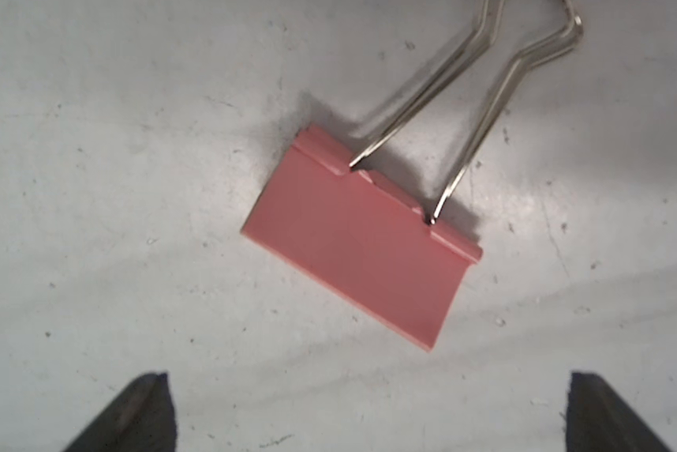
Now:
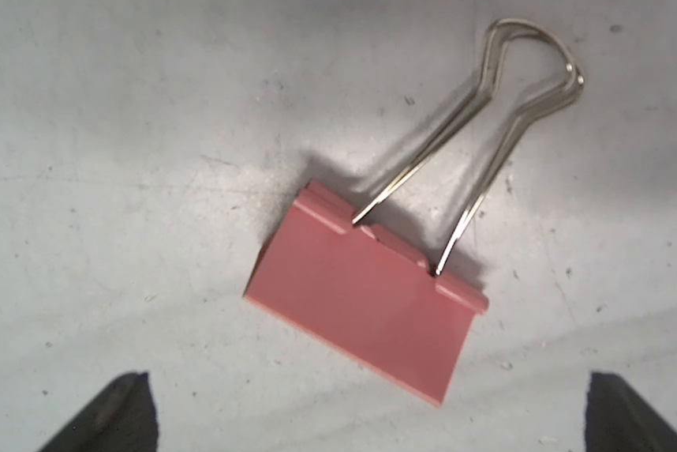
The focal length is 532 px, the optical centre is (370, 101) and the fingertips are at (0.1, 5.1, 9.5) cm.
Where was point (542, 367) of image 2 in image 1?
[535, 325]
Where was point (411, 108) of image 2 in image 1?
[411, 53]
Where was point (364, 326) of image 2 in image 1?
[359, 273]
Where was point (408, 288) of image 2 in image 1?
[403, 236]
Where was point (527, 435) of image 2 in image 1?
[518, 396]
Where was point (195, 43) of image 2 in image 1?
out of view
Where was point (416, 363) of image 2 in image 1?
[408, 313]
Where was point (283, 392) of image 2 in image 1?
[279, 341]
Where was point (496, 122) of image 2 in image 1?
[494, 70]
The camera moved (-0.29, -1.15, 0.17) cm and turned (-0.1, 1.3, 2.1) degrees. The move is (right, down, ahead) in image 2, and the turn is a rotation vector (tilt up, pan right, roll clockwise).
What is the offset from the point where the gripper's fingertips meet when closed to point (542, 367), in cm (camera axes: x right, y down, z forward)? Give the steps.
Same point in image 1: (535, 325)
Lens distortion: small
Without the rotation = (535, 325) rotated by (0.1, -1.3, -2.1) degrees = (530, 316)
Parallax in y = 316 - 367 = -51 px
Pixels from centre = 316 - 101 = 215 px
Depth = (focal length * move down - pixels from centre * move ahead) / parallax = (532 * (-1.15) - 215 * 0.17) / (-51) = (-611.8 - 36.55) / (-51) = -648.35 / (-51) = 12.7 cm
Right of the camera ≈ 4.1 cm
Down from the camera ≈ 5.9 cm
Offset = (right, down, depth) - fingertips = (4.1, 5.9, 12.7) - (0.1, 5.1, 9.5) = (4.0, 0.8, 3.2) cm
Between the fingers? no
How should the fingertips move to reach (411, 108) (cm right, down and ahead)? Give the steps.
Same point in image 1: (411, 53)
Lens distortion: small
Without the rotation = (411, 53) rotated by (0.1, -1.3, -2.1) degrees = (397, 51)
Parallax in y = 51 - 108 = -57 px
Pixels from centre = 51 - 101 = -50 px
Depth = (focal length * move down - pixels from centre * move ahead) / parallax = (532 * (-1.15) - (-50) * 0.17) / (-57) = (-611.8 - (-8.5)) / (-57) = -603.3 / (-57) = 10.6 cm
Right of the camera = (x - centre x) * depth / focal length = (411 - 370) * 10.6 / 532 = 0.8 cm
Down from the camera = (y - centre y) * depth / focal length = (108 - 101) * 10.6 / 532 = 0.1 cm
Offset = (right, down, depth) - fingertips = (0.8, 0.1, 10.6) - (0.1, 5.1, 9.5) = (0.7, -5.0, 1.1) cm
Between the fingers? no
